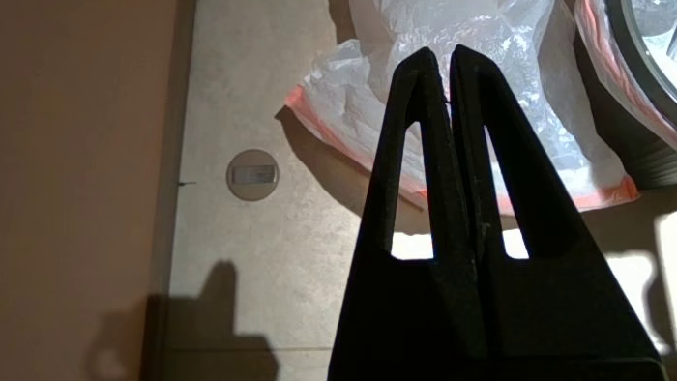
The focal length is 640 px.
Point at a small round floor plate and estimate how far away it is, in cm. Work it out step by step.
Position in the image: (252, 174)
Opposite edges: (226, 175), (278, 175)
Size in pixels = 278 - 226 = 52 px
True size: about 6.1 cm
Distance = focal length * true size / size in pixels = 640 * 6.1 / 52 = 75.1 cm
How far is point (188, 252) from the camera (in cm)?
72.7
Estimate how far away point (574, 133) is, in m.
0.632
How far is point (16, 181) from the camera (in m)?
0.394
